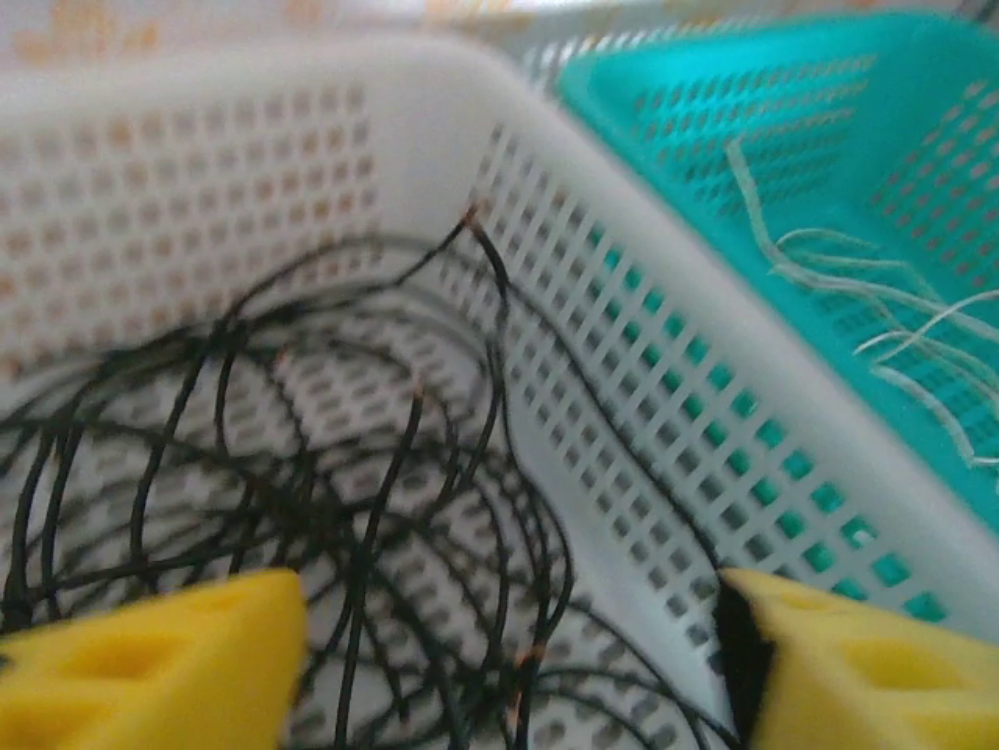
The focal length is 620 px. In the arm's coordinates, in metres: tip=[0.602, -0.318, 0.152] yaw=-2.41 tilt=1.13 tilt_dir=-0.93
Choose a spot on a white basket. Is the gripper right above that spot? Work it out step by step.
White basket: pixel (161, 180)
Going straight down, the gripper lands at: (438, 723)
Error right in the picture ≈ -0.112 m
Error up in the picture ≈ 0.160 m
Picture right, in the arm's axes = (cos(yaw), sin(yaw)) = (cos(-2.41), sin(-2.41)) = (-0.744, -0.668)
Picture up, in the arm's axes = (-sin(yaw), cos(yaw)) = (0.668, -0.744)
Move = error right * picture right + error up * picture up = -0.112 * (-0.744, -0.668) + 0.160 * (0.668, -0.744) = (0.190, -0.044) m
Goal = tip + move = (0.602, -0.318) + (0.190, -0.044) = (0.792, -0.362) m
Distance to move = sqrt(0.190^2 + (-0.044)^2) = 0.195 m
Lined up (within 0.02 m)? 0.195 >= 0.02, so no
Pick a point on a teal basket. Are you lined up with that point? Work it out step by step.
Teal basket: pixel (865, 116)
Going straight down, the gripper lands at: (438, 723)
Error right in the picture ≈ 0.223 m
Error up in the picture ≈ 0.300 m
Picture right, in the arm's axes = (cos(yaw), sin(yaw)) = (cos(-2.41), sin(-2.41)) = (-0.744, -0.668)
Picture up, in the arm's axes = (-sin(yaw), cos(yaw)) = (0.668, -0.744)
Move = error right * picture right + error up * picture up = 0.223 * (-0.744, -0.668) + 0.300 * (0.668, -0.744) = (0.034, -0.372) m
Goal = tip + move = (0.602, -0.318) + (0.034, -0.372) = (0.636, -0.690) m
Distance to move = sqrt(0.034^2 + (-0.372)^2) = 0.374 m
Lined up (within 0.02 m)? 0.374 >= 0.02, so no
